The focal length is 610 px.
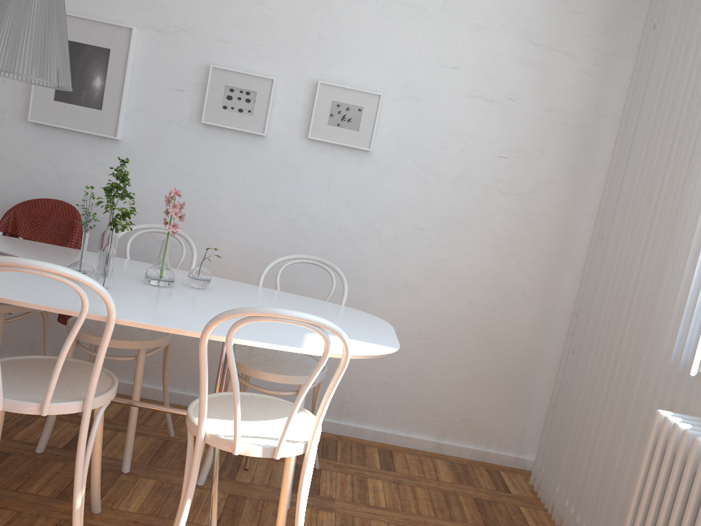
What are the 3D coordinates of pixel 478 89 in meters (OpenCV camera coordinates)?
(0.62, -0.89, 2.93)

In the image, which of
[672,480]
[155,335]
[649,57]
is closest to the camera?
[672,480]

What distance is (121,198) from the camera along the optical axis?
6.85 ft

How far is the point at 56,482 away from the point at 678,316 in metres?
2.25

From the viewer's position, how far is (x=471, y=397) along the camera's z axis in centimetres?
314

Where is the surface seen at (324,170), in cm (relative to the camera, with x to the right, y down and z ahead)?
(-13, -50, 297)

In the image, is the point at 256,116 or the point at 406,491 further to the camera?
the point at 256,116

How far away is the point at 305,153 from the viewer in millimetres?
2960

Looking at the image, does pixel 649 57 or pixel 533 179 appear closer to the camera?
pixel 649 57

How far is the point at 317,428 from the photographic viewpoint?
1694 mm

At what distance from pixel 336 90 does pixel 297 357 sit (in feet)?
4.18

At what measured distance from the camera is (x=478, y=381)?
3.13 metres

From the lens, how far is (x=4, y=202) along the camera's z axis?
2.98m

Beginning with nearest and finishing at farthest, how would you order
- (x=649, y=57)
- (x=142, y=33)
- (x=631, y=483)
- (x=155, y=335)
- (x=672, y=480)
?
(x=672, y=480)
(x=631, y=483)
(x=155, y=335)
(x=649, y=57)
(x=142, y=33)

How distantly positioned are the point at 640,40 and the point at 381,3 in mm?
1185

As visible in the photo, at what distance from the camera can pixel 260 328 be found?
1.84 m

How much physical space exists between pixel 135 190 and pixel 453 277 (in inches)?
64.2

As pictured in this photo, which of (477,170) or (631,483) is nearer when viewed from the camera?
(631,483)

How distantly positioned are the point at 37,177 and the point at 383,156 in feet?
5.55

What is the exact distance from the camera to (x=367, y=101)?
9.47ft

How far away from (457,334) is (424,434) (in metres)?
0.56

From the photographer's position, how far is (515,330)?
309 cm

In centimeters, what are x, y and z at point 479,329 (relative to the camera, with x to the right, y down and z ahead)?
(66, 29, 309)
